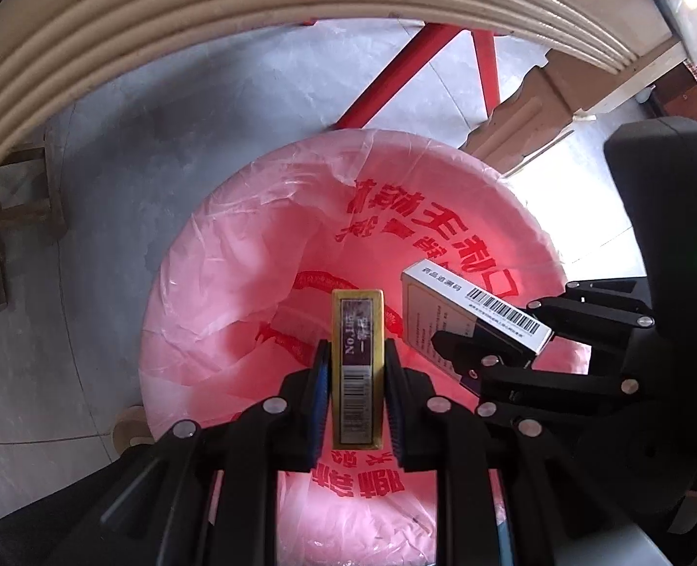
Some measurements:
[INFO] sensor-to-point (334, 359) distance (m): 0.098
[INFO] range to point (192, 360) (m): 0.137
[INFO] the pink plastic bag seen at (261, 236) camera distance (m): 0.169
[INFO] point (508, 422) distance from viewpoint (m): 0.068
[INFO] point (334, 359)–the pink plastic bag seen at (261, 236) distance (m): 0.100
